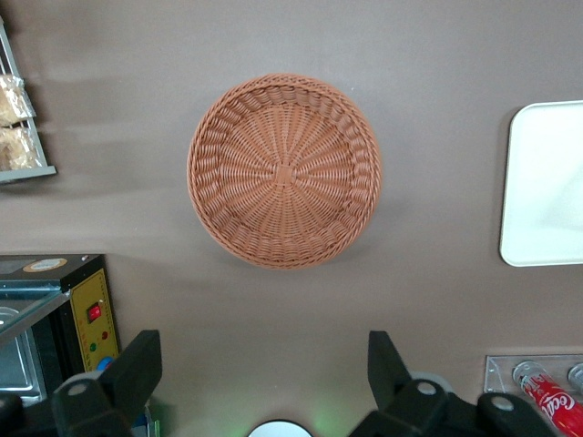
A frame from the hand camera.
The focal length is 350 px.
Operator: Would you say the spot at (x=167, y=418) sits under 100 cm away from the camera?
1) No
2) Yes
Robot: 2
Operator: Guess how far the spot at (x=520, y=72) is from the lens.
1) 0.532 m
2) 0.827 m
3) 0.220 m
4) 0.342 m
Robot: 1
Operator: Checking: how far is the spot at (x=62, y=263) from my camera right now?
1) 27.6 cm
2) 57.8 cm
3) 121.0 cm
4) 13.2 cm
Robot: 2
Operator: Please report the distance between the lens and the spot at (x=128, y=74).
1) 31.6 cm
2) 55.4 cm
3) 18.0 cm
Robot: 2
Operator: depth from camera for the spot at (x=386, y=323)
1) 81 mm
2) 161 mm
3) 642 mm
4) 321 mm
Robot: 3
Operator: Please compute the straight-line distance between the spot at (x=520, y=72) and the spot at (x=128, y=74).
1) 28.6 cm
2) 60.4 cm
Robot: 2
